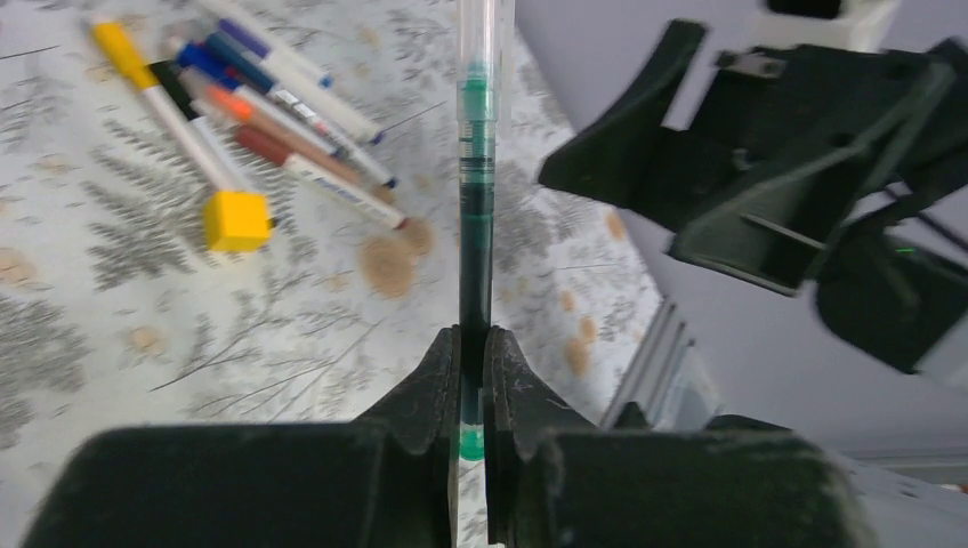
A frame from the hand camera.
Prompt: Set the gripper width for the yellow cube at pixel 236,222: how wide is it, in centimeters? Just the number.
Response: 3.4

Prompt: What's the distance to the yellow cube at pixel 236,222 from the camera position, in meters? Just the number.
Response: 0.252

